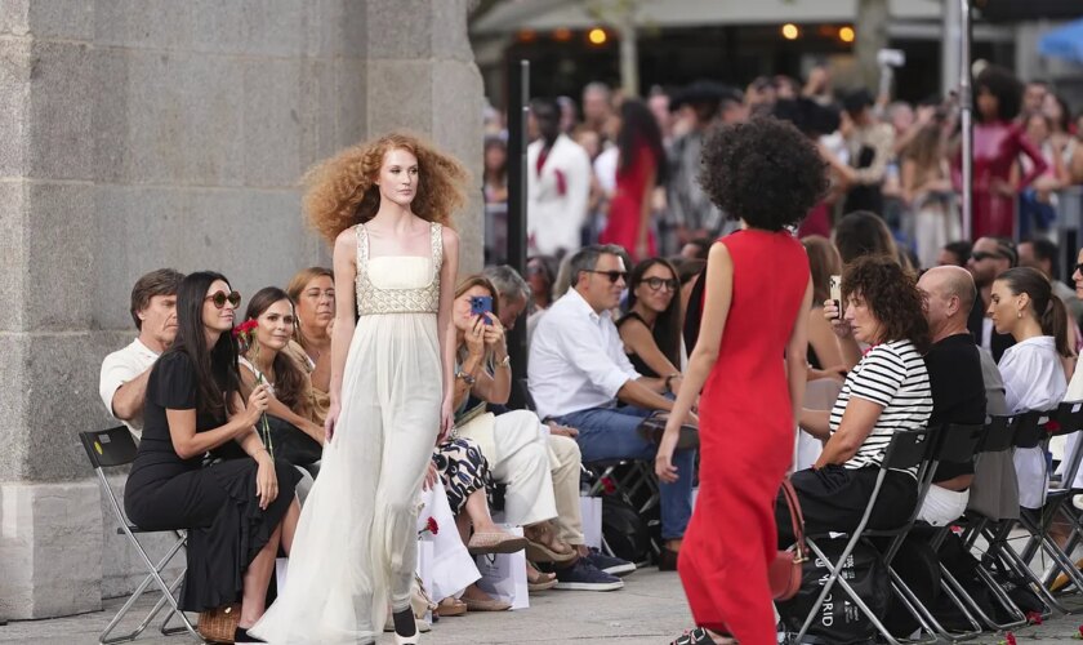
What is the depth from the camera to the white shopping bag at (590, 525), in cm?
1755.8
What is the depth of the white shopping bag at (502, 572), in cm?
1576.0
